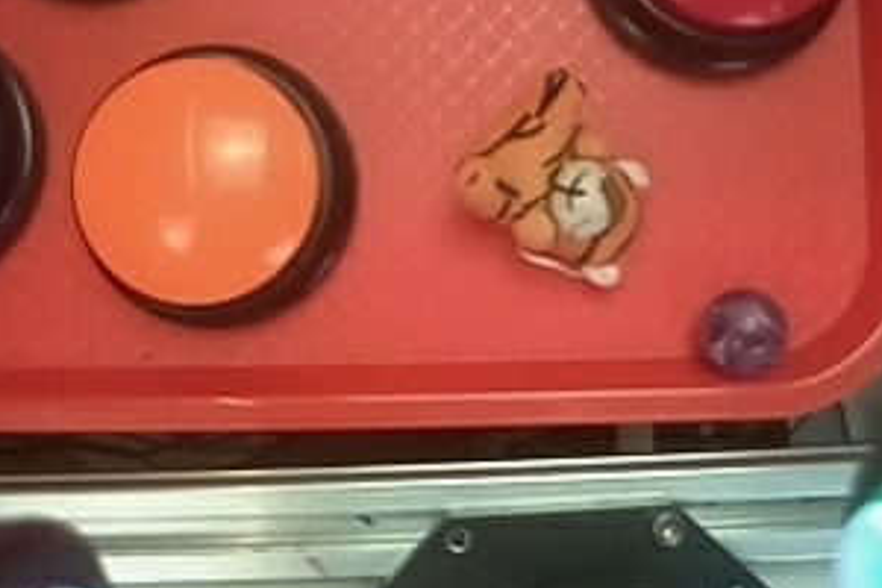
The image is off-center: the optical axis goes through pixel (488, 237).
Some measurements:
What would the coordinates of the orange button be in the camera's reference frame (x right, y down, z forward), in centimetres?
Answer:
-8.4, -2.3, 28.1
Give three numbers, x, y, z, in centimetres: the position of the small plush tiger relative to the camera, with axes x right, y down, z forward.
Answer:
1.7, -1.8, 28.8
